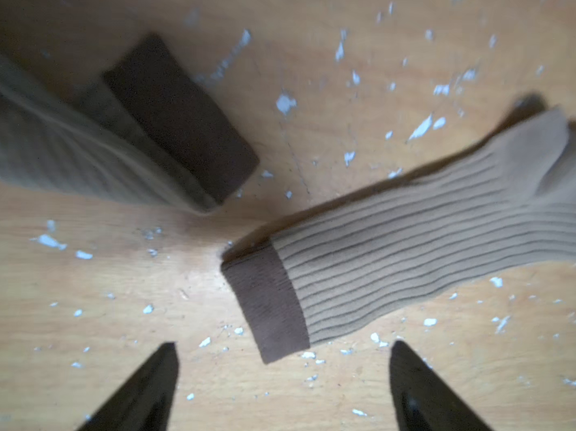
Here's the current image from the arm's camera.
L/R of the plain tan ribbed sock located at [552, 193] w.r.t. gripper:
right
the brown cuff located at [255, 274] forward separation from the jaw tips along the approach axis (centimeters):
4.9
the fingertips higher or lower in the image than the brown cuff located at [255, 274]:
lower
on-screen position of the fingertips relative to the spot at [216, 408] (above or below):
above
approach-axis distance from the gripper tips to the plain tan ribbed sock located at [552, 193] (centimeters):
8.5
